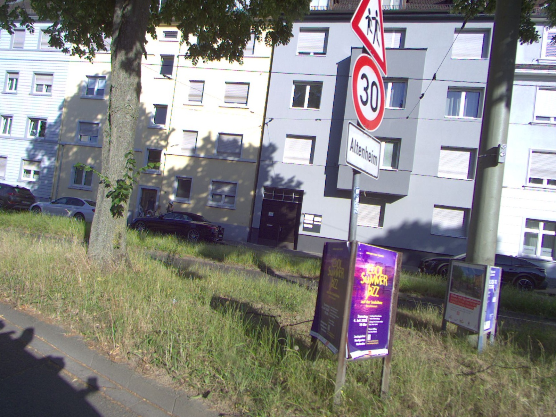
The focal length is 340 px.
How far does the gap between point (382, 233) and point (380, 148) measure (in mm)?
16897

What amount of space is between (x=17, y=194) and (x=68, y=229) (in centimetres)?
1037

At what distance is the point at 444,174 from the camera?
1920cm

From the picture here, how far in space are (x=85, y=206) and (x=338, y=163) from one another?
14.1 meters

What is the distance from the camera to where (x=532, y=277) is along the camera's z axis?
1414 cm

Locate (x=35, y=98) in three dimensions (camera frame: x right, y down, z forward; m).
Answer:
(-17.35, -7.57, 23.88)

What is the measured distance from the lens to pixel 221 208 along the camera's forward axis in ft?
69.0

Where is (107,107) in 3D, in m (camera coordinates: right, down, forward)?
(-2.90, -1.65, 5.72)

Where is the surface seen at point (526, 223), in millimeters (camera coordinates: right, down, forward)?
(12741, 753, 18350)

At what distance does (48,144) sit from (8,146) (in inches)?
139

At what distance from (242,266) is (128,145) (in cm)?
561

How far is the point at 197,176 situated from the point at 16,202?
1030 centimetres

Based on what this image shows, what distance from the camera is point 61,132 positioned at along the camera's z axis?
76.4 feet

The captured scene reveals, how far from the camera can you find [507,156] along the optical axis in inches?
193

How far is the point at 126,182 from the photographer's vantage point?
18.7 feet

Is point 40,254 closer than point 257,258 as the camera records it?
Yes

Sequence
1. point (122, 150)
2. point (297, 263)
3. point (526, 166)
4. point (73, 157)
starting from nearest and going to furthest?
1. point (122, 150)
2. point (297, 263)
3. point (526, 166)
4. point (73, 157)

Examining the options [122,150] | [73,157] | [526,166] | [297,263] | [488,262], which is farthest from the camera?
[73,157]

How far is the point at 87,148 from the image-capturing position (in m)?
22.9

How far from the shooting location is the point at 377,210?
19629 mm

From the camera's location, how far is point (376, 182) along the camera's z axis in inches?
126

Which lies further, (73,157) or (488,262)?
(73,157)

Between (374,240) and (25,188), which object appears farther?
(25,188)
